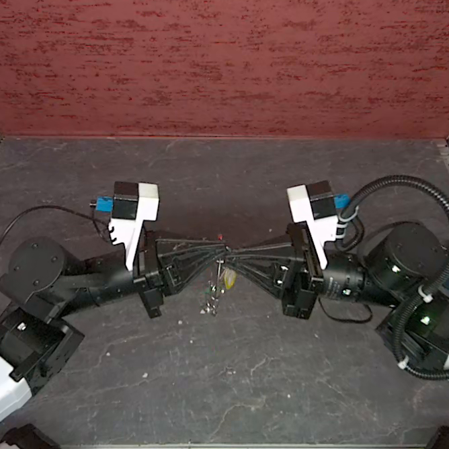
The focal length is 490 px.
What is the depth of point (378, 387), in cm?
86.3
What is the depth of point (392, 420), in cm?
82.4
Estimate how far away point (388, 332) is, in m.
0.55
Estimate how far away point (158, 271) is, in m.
0.53
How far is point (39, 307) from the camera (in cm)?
49.0
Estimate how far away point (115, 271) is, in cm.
53.7
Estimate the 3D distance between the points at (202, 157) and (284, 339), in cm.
49.1
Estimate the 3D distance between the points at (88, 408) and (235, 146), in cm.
68.6
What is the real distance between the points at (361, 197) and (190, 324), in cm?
54.2
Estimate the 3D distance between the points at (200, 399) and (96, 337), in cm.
22.5
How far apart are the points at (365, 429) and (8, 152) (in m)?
0.99
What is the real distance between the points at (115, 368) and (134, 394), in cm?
6.0
